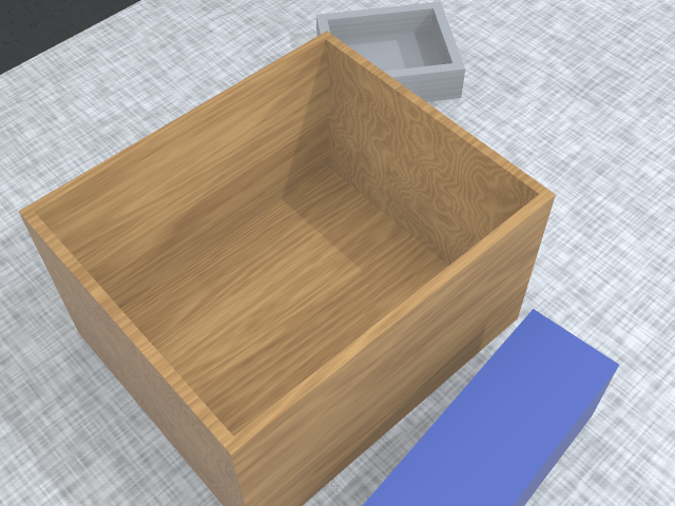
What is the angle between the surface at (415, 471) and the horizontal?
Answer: 0°
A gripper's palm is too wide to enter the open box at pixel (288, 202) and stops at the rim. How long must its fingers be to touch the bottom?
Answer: 81 millimeters
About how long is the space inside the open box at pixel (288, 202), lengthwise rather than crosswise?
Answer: 141 millimeters
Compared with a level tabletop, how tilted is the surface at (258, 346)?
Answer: 0°
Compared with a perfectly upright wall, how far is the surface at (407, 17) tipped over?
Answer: 1°
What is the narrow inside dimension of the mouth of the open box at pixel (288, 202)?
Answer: 117 millimeters
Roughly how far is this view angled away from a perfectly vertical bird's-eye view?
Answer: 37°
